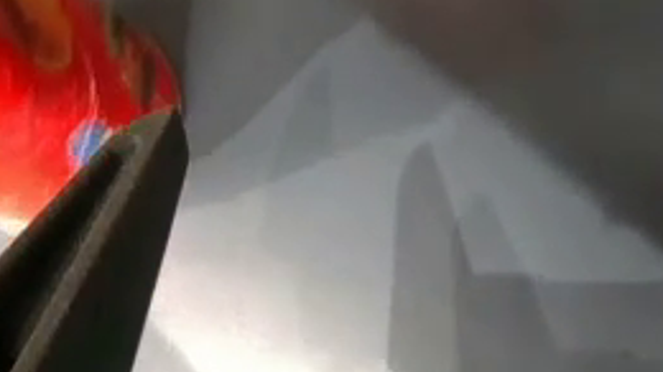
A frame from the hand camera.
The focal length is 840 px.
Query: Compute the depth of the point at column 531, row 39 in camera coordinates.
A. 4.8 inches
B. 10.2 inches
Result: B
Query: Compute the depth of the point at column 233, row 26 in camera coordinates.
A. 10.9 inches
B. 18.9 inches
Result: A
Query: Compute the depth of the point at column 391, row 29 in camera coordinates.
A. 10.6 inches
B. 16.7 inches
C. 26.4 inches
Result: A
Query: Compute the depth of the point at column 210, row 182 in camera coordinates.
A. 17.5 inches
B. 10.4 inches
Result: B
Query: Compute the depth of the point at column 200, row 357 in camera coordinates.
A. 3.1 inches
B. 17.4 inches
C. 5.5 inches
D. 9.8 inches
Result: D
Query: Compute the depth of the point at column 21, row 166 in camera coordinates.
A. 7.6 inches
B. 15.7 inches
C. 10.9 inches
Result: A
